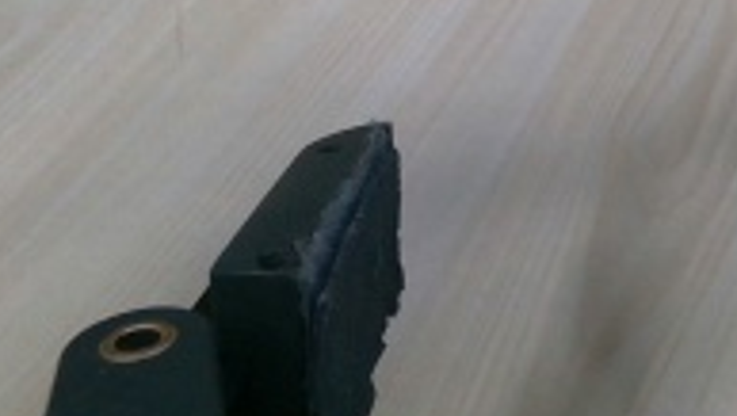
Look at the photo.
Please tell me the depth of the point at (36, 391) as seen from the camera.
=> 17.4 centimeters
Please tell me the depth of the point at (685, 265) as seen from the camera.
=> 17.5 centimeters
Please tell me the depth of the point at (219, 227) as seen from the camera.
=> 19.0 centimeters
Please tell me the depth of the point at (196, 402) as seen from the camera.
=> 6.7 centimeters
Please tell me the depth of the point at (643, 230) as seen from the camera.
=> 18.1 centimeters
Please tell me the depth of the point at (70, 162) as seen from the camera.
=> 20.2 centimeters
